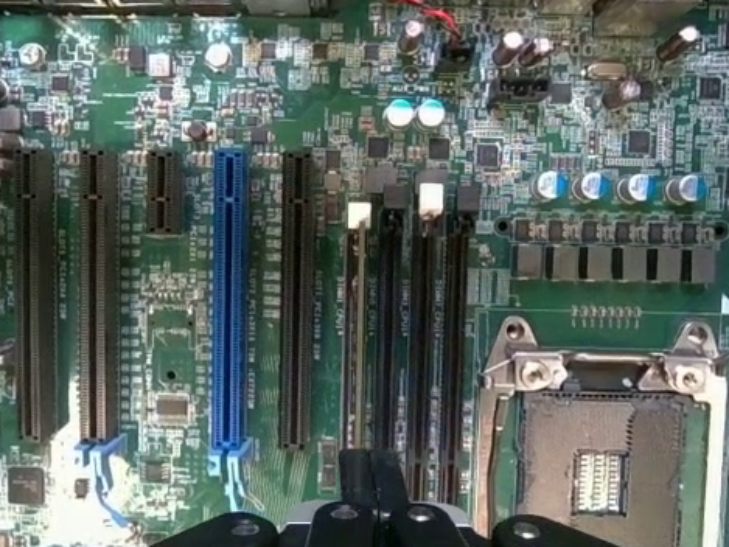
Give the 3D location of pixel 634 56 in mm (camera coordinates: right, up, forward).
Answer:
(82, 66, 192)

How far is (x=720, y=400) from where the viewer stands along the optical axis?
0.195m

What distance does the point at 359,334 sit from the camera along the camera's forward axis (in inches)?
7.42

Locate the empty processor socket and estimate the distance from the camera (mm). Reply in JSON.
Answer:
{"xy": [600, 466], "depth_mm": 194}

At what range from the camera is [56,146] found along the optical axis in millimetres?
186

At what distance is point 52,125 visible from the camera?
0.607ft

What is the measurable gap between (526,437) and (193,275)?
115 mm

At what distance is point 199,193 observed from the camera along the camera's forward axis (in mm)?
188

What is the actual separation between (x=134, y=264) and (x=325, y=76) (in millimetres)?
84

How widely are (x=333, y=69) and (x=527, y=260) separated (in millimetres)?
83

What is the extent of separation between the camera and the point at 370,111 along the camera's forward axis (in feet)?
0.620

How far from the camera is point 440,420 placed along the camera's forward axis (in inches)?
7.54

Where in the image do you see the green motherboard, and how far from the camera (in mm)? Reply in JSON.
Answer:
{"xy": [184, 86], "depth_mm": 187}

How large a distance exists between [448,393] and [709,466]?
8.5 centimetres

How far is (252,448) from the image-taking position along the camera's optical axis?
191mm

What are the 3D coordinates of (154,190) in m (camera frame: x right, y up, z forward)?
(-0.063, 0.025, 0.181)
